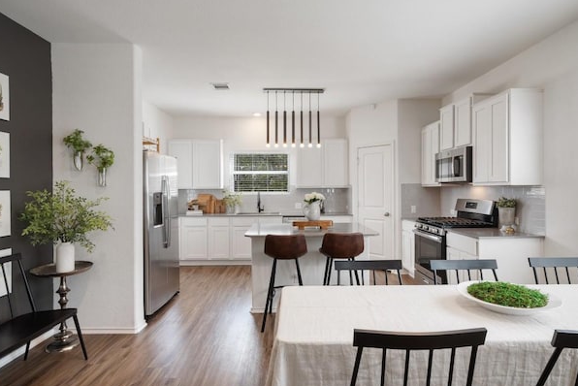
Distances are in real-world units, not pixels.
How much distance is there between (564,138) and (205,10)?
324 centimetres

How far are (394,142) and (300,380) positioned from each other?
463 centimetres

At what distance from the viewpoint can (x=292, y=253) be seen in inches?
137

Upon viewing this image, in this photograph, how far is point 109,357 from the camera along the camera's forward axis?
2935 millimetres

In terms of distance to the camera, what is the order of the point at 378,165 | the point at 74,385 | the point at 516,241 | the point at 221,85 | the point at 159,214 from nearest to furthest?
the point at 74,385
the point at 516,241
the point at 159,214
the point at 221,85
the point at 378,165

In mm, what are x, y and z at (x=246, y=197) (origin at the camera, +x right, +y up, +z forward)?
(-803, -81, 6772)

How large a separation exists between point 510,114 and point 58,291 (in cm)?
444

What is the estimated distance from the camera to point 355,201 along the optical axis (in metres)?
6.09

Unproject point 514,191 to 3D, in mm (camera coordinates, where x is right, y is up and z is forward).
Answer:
(2445, 17, 3773)

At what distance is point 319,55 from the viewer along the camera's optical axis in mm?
3619

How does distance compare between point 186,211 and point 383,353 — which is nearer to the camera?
point 383,353

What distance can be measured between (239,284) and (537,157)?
391cm

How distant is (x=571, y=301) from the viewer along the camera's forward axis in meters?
1.87

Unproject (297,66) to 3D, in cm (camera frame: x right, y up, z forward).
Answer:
(9, 142, 394)

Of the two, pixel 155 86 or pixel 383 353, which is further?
pixel 155 86

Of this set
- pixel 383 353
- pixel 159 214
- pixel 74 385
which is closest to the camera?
pixel 383 353

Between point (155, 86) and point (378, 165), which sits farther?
point (378, 165)

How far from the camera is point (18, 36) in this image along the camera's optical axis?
9.82 feet

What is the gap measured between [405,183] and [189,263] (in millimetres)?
3924

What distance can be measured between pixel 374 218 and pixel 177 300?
323cm

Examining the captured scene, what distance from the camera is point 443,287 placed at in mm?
2147

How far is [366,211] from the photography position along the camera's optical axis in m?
5.92

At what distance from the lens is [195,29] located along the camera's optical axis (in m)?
3.03
